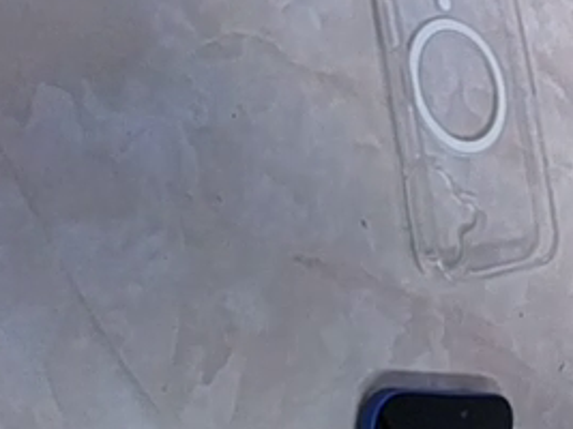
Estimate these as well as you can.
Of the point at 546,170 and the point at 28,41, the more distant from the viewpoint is the point at 546,170.
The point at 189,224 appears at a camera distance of 0.224 meters.
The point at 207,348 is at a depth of 0.223 meters.
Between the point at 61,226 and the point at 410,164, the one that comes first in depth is the point at 61,226.
